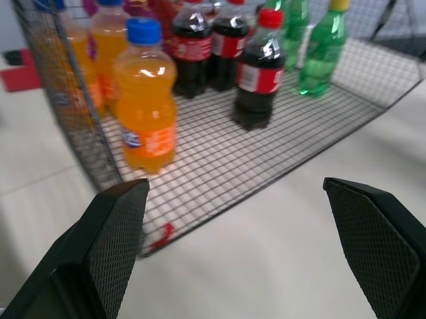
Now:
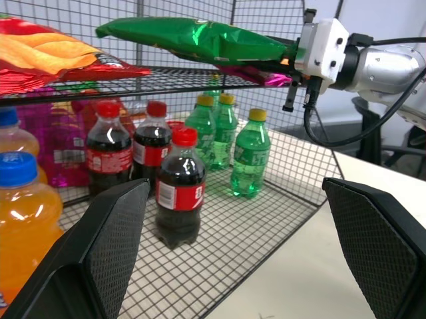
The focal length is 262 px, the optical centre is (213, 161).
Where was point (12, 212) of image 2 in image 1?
[141, 70]
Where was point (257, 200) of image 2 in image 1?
[321, 100]
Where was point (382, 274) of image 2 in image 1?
on the gripper
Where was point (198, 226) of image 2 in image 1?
[270, 113]
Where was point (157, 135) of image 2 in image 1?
[234, 26]
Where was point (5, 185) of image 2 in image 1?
[138, 42]
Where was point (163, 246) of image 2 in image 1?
[238, 129]
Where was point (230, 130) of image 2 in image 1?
[302, 27]
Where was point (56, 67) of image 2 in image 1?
out of view
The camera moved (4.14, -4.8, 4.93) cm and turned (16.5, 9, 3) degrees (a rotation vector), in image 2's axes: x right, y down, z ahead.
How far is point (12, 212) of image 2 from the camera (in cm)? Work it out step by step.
In image 1: (141, 70)
Lens distortion: too large to triangulate
Depth ≈ 18.3 cm
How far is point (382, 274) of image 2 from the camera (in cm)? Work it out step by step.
In image 1: it moves with the camera, so can't triangulate
Depth ≈ 6.8 cm
